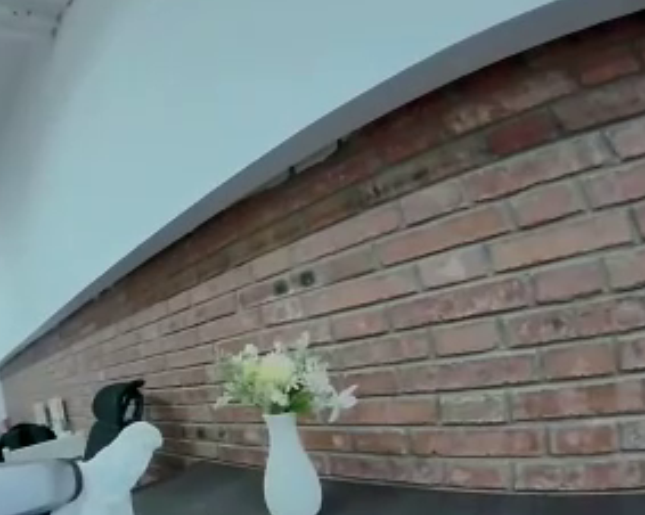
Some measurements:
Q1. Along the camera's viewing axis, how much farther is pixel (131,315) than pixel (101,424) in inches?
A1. 7.8 inches

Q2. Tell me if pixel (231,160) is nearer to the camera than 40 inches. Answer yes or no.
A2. yes

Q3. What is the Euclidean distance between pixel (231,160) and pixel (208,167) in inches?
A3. 2.7 inches

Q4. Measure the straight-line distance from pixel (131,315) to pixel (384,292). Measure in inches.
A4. 35.9 inches

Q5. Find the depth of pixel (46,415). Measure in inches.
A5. 59.0 inches

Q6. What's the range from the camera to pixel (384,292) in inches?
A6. 27.1 inches

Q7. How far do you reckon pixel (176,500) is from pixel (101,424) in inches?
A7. 21.0 inches

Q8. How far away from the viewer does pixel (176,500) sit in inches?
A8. 23.7 inches

